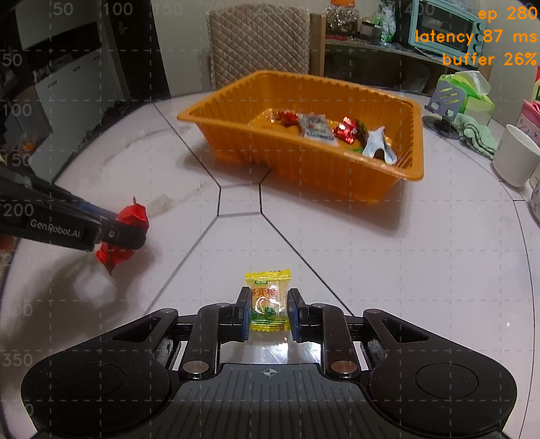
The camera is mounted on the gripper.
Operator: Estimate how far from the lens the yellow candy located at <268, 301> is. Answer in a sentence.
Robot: Its depth is about 143 mm.
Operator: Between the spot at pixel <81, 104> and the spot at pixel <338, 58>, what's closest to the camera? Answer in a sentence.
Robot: I'd say the spot at pixel <338, 58>.
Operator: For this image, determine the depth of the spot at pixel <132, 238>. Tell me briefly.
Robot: About 176 mm from the camera.
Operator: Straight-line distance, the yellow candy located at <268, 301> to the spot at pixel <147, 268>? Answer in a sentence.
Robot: I get 139 mm.
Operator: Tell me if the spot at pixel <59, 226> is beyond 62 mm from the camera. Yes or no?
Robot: Yes
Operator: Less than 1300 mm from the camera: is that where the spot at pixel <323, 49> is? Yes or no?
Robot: Yes
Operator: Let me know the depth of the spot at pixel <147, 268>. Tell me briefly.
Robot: Close to 220 mm.
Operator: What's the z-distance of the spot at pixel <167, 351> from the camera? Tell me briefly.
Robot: About 72 mm.
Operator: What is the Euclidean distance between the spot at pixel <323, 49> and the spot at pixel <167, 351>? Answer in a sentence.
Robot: My estimate is 1007 mm.
